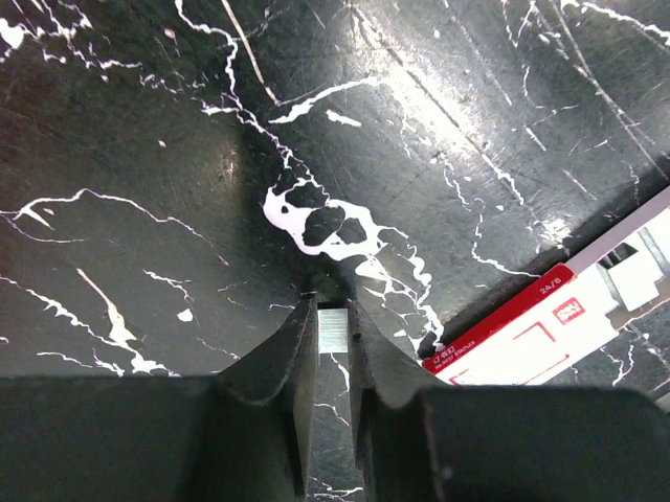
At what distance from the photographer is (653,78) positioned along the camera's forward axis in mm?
125

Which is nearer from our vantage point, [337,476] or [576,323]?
[576,323]

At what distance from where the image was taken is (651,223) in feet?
0.469

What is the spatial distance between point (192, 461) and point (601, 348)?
0.198 m

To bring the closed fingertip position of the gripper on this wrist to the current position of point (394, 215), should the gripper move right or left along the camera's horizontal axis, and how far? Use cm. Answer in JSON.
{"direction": "right", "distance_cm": 2.2}

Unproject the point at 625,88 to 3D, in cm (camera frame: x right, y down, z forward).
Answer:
(9.0, -5.2, 12.5)

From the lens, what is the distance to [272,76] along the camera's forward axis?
115mm

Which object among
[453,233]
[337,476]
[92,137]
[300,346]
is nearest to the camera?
[300,346]

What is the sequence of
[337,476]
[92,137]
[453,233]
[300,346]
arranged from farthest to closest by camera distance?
[337,476] → [453,233] → [92,137] → [300,346]

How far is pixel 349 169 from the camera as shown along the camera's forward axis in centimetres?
13.0

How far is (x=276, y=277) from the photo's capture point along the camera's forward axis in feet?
0.483

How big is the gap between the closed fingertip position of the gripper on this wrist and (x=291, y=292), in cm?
1.6

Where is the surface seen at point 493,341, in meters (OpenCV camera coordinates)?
(0.061, 0.033, 0.157)

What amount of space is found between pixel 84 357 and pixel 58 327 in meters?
0.016

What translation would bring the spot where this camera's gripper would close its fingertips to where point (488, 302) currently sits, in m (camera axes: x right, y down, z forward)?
(0.062, 0.000, 0.012)

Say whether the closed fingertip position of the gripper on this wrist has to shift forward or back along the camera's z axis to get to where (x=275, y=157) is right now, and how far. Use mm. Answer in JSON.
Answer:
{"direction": "back", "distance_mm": 23}

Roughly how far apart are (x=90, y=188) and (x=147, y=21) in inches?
2.08

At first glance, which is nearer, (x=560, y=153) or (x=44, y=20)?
(x=44, y=20)

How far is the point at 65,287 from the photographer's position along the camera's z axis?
0.465 ft

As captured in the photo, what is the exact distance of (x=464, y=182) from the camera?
136 millimetres

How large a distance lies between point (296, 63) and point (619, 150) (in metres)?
0.109

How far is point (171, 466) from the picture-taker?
30 millimetres

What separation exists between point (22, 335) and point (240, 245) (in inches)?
3.57

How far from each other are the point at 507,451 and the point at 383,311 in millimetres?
129

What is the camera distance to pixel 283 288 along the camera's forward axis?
0.150 meters

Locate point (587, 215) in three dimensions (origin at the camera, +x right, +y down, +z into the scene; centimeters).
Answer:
(9.1, -1.4, 14.6)

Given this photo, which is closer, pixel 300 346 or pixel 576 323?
pixel 300 346
